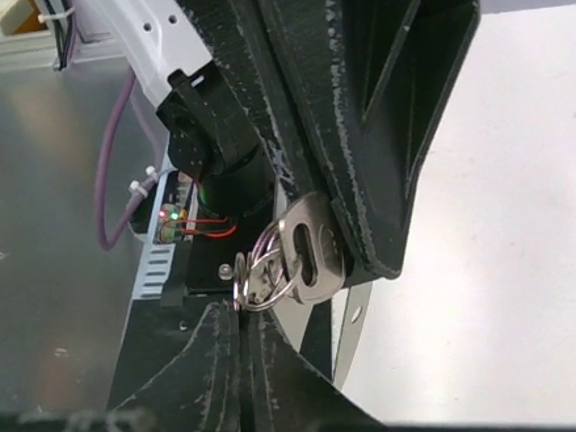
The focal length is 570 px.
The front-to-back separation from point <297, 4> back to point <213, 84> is 0.285 m.
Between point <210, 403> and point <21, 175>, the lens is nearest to point <210, 403>.
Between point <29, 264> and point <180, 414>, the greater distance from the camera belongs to point <29, 264>.
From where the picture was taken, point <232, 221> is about 0.494 m away.
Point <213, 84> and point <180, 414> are 0.362 m apart.
